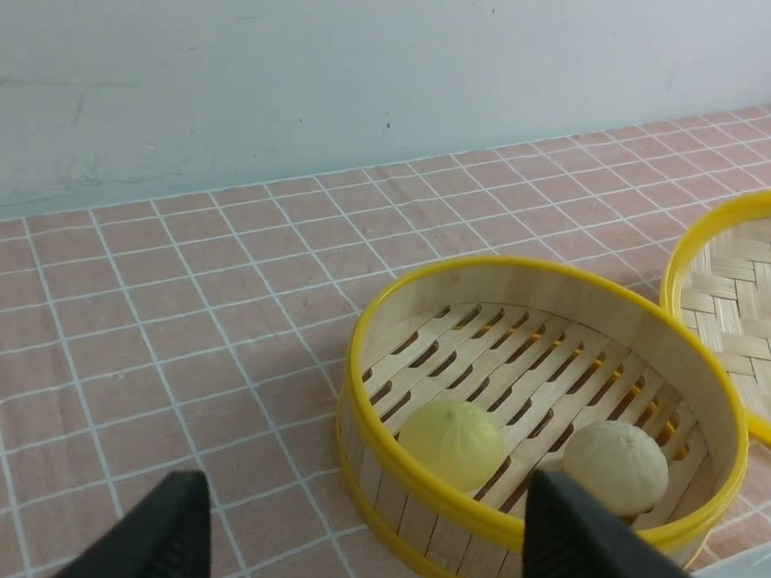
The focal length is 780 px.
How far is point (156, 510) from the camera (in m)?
0.099
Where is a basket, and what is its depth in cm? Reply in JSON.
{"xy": [512, 334], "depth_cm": 49.1}
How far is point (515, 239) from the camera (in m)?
0.616
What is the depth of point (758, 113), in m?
0.855
